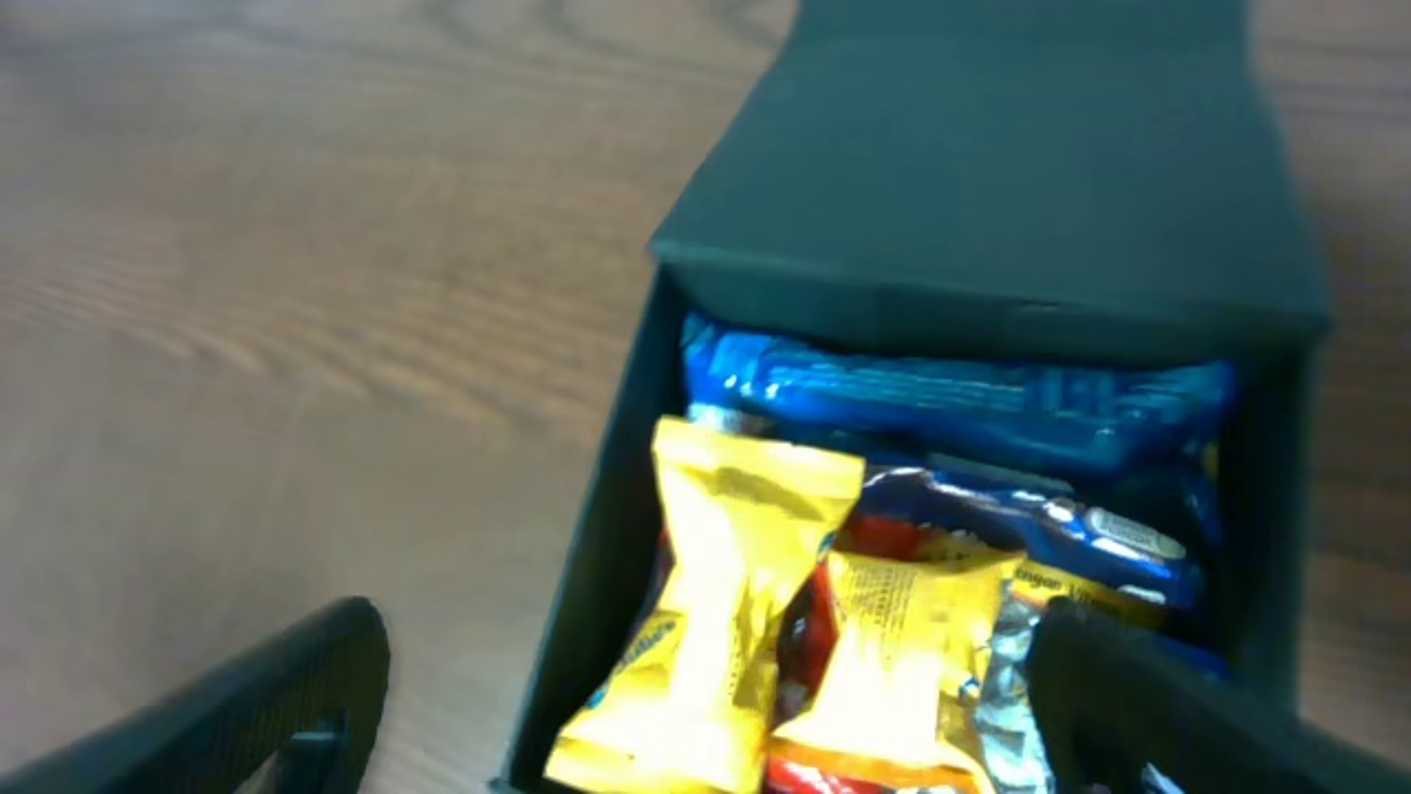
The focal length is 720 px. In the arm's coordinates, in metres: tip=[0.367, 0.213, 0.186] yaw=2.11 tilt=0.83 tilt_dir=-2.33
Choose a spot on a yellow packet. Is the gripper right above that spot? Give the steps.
Yellow packet: at (669, 728)
Going straight down, the gripper lands at: (826, 660)
Gap right in the image: about -0.043 m
Gap up in the image: about -0.020 m
Image right, in the arm's axes = (cos(yaw), sin(yaw)) = (cos(2.11), sin(2.11)) = (-0.513, 0.858)
Image up, in the arm's axes = (-sin(yaw), cos(yaw)) = (-0.858, -0.513)
Move = gap right * image right + gap up * image up = -0.043 * (-0.513, 0.858) + (-0.020) * (-0.858, -0.513) = (0.039, -0.027) m
Target = tip + move = (0.367, 0.213) + (0.039, -0.027) = (0.406, 0.186) m
Distance to move = sqrt(0.039^2 + (-0.027)^2) = 0.047 m
Lined up (within 0.02 m)? 0.047 >= 0.02, so no
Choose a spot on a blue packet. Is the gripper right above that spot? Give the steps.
Blue packet: at (1081, 422)
Going straight down, the gripper lands at: (826, 660)
Gap right in the image: about 0.081 m
Gap up in the image: about 0.068 m
Image right, in the arm's axes = (cos(yaw), sin(yaw)) = (cos(2.11), sin(2.11)) = (-0.513, 0.858)
Image up, in the arm's axes = (-sin(yaw), cos(yaw)) = (-0.858, -0.513)
Move = gap right * image right + gap up * image up = 0.081 * (-0.513, 0.858) + 0.068 * (-0.858, -0.513) = (-0.100, 0.035) m
Target = tip + move = (0.367, 0.213) + (-0.100, 0.035) = (0.267, 0.248) m
Distance to move = sqrt((-0.100)^2 + 0.035^2) = 0.106 m
Lined up (within 0.02 m)? 0.106 >= 0.02, so no
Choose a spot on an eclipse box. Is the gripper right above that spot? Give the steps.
Eclipse box: at (993, 188)
Going straight down, the gripper lands at: (826, 660)
Gap right in the image: about 0.068 m
Gap up in the image: about 0.155 m
Image right, in the arm's axes = (cos(yaw), sin(yaw)) = (cos(2.11), sin(2.11)) = (-0.513, 0.858)
Image up, in the arm's axes = (-sin(yaw), cos(yaw)) = (-0.858, -0.513)
Move = gap right * image right + gap up * image up = 0.068 * (-0.513, 0.858) + 0.155 * (-0.858, -0.513) = (-0.168, -0.021) m
Target = tip + move = (0.367, 0.213) + (-0.168, -0.021) = (0.199, 0.192) m
Distance to move = sqrt((-0.168)^2 + (-0.021)^2) = 0.169 m
Lined up (within 0.02 m)? 0.169 >= 0.02, so no
